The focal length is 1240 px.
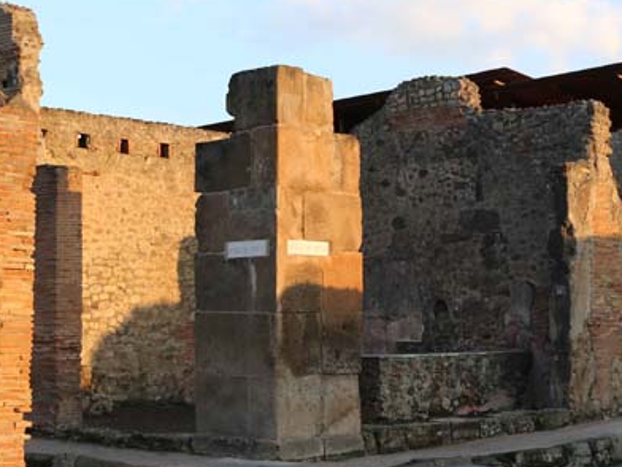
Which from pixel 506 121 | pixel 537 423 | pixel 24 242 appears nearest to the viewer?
pixel 24 242

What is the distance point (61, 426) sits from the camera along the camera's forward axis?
12.9 m

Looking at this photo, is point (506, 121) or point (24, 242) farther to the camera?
point (506, 121)

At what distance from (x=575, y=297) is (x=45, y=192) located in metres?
6.32

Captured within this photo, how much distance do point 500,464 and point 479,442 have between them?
37.5 inches

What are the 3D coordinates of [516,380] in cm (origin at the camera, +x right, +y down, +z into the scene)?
(244, 173, 1462)

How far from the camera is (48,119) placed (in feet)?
56.3

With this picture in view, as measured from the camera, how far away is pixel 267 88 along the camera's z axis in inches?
438

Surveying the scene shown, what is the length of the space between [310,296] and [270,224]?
77 centimetres

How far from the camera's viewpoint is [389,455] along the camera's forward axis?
11.5 m

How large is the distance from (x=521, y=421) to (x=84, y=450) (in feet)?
15.2

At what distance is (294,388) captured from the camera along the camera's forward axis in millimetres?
11080

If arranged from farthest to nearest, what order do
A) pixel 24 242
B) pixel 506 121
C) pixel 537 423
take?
pixel 506 121, pixel 537 423, pixel 24 242

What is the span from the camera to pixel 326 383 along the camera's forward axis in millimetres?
11345

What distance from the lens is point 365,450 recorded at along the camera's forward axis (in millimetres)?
11570

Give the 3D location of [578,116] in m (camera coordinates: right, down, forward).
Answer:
(3.40, -1.48, 15.49)

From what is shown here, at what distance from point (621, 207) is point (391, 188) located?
3.39m

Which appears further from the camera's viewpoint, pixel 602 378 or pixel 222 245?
pixel 602 378

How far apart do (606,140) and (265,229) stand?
21.0 ft

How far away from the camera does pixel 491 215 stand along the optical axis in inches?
637

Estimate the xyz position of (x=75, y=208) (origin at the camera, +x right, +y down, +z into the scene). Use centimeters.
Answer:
(-264, -28, 1409)

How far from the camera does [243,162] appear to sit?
11.3 meters

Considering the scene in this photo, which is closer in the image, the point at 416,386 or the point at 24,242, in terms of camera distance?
the point at 24,242
